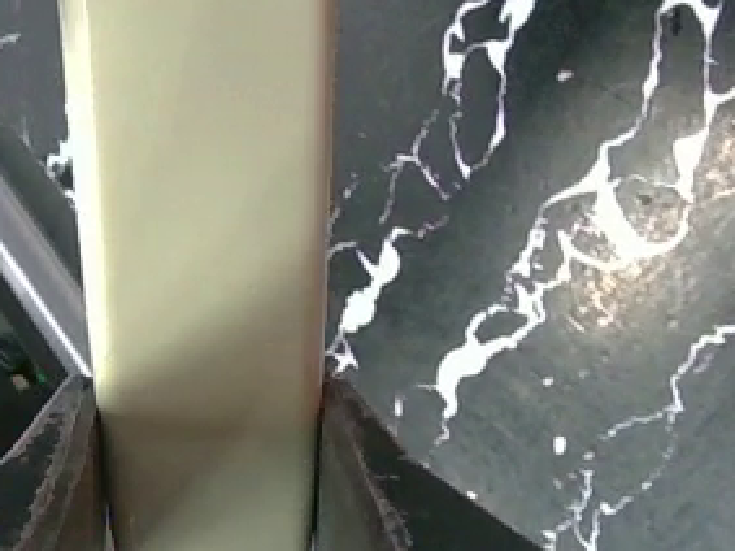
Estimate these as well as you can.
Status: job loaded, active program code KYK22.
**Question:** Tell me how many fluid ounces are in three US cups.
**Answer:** Three US cups equal 24 US fluid ounces.

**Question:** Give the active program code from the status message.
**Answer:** KYK22

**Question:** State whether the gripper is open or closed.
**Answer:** The gripper's jaws are partly open, with a pale object between them.

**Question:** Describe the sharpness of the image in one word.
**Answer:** Soft

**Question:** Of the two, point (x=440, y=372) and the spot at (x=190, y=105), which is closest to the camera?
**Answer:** The spot at (x=190, y=105)

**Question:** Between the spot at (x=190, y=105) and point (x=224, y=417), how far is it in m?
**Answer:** Approx. 0.039m

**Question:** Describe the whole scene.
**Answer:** A long, pale cream or yellowish object with straight sides stands between two dark gripper fingers. Behind it is a dark surface with white marble-like veins and a bright patch of reflected light on the right. A greyish metallic-looking strip runs along the left edge.

